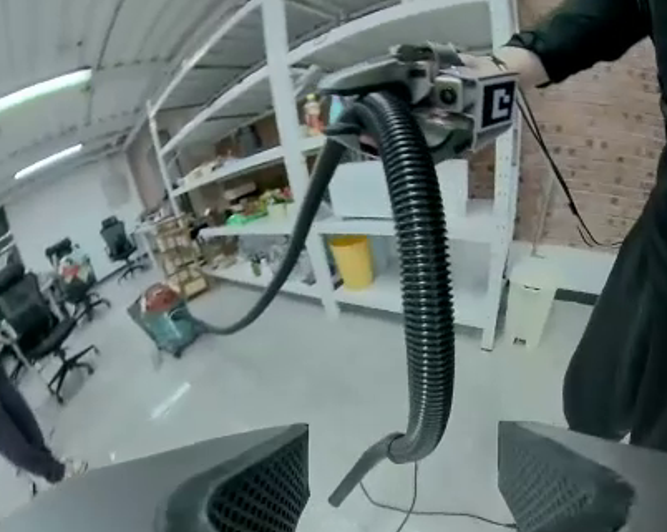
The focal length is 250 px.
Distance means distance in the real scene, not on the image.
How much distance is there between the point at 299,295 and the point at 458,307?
4.210ft

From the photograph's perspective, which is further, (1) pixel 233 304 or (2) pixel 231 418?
(1) pixel 233 304

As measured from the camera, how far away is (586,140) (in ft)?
2.762

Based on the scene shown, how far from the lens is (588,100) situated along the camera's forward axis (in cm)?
76.0

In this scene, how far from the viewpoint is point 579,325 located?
0.929 meters

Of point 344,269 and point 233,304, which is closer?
point 344,269

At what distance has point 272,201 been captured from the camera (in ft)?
6.341

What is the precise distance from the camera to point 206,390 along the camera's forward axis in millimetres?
1336

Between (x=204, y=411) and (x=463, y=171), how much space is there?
1686 millimetres

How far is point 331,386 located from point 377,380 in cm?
22.7

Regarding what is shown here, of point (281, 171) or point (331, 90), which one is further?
point (281, 171)

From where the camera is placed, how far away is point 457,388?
35.34 inches

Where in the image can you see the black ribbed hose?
(422, 264)

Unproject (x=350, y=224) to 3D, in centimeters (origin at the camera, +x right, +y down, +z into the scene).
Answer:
(8.2, -20.7, 126.7)

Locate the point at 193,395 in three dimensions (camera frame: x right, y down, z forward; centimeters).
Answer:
(-84.3, 69.8, 132.7)

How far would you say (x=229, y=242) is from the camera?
2.825 meters

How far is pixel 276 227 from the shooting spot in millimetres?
1669

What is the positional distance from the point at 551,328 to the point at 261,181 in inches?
109.62
